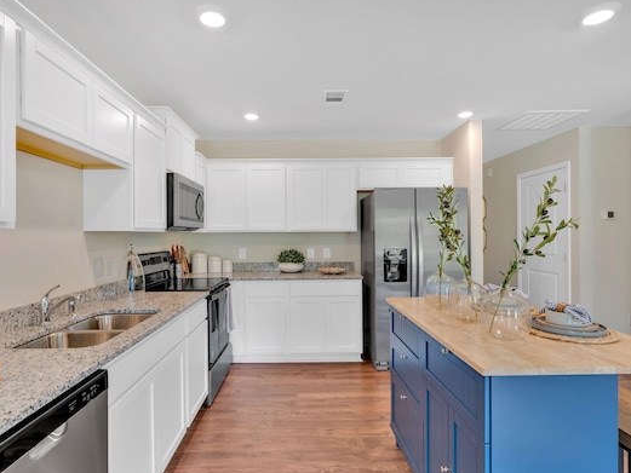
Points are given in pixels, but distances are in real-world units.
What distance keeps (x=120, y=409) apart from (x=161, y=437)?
1.74 feet

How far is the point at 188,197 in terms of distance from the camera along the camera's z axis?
10.2 feet

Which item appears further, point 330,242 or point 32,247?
point 330,242

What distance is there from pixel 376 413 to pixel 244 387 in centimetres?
116

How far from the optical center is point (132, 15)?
6.00 feet

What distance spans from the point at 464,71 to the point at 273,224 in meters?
2.29

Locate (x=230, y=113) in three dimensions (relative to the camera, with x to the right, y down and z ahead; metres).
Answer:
(-0.81, -1.16, 3.29)

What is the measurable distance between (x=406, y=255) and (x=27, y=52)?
10.3ft

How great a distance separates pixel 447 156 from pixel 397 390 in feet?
9.60

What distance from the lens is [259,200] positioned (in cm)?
391

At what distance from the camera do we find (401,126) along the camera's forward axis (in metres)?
3.78

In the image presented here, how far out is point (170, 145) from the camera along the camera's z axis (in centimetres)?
288

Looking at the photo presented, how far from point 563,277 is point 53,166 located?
515cm

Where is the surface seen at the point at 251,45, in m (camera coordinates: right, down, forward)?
(-0.40, -1.18, 2.15)

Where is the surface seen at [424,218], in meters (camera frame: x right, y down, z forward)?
(1.08, -0.18, 3.55)

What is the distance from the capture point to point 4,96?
1230 millimetres

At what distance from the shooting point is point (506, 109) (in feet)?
11.1

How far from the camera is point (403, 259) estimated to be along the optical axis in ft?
11.6

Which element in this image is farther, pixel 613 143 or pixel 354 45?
pixel 613 143

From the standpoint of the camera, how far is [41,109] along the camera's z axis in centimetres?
142

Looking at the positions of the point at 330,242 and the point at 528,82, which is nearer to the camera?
the point at 528,82

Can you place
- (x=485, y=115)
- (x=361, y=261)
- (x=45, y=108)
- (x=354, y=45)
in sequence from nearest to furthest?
1. (x=45, y=108)
2. (x=354, y=45)
3. (x=485, y=115)
4. (x=361, y=261)

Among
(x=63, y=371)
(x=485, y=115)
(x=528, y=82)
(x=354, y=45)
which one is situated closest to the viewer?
(x=63, y=371)
